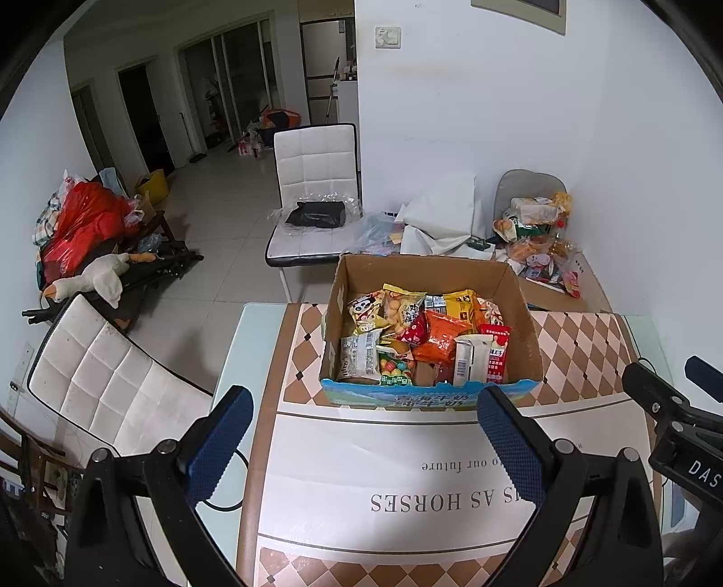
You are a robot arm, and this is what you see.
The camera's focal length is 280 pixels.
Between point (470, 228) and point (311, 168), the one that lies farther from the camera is point (311, 168).
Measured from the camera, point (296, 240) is 114.6 cm away.
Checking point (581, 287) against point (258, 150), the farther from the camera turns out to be point (258, 150).
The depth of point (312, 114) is 296.7 cm.
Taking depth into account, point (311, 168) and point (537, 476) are 135.8 cm apart.
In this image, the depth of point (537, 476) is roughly 5.9 cm.
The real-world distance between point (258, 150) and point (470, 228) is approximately 299.9 cm.
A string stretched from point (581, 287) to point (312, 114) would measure 357.5 cm.
